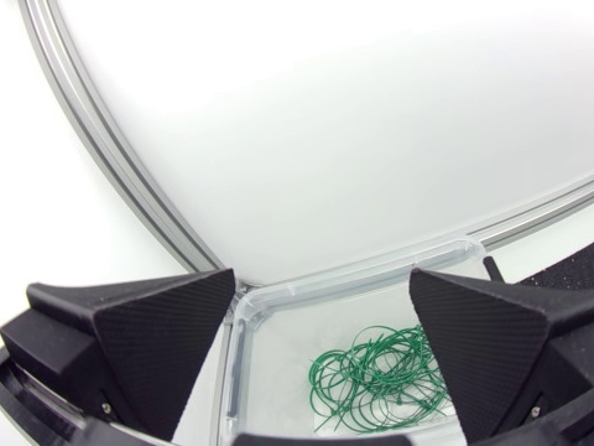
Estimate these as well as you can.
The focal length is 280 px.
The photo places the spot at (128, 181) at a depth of 33.2cm.
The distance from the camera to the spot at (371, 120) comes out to 31.4cm.
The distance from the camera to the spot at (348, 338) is 40.7cm.
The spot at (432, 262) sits 41.4cm from the camera.
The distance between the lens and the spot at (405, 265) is 42.7cm.
